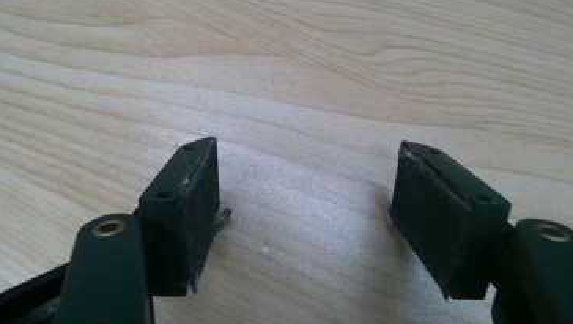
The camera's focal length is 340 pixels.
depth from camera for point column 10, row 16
About 14.6 cm.
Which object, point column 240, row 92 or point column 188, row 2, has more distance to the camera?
Point column 188, row 2.
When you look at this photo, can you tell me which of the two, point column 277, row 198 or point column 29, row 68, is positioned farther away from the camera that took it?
Point column 29, row 68.
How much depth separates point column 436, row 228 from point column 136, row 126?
About 4.4 cm.
